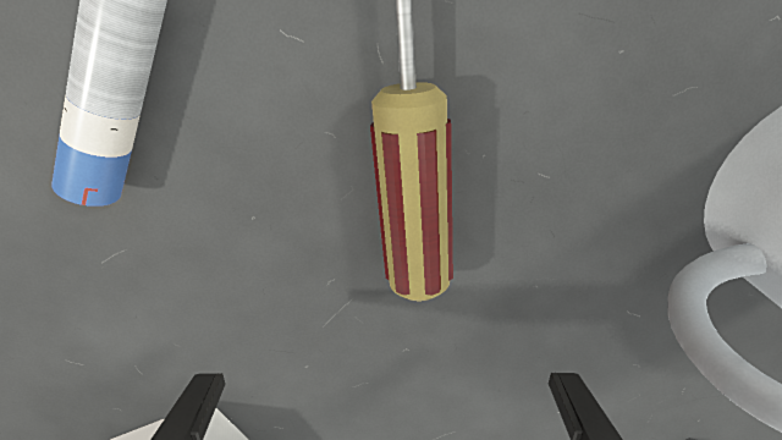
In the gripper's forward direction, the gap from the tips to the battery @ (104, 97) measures 1.0 in.
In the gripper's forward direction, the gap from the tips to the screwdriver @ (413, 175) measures 0.9 in.
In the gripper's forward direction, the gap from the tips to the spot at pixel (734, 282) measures 1.8 in.
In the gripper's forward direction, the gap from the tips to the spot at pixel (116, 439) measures 1.5 in.
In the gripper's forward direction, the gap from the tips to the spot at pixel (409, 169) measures 0.9 in.
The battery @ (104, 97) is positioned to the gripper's left.
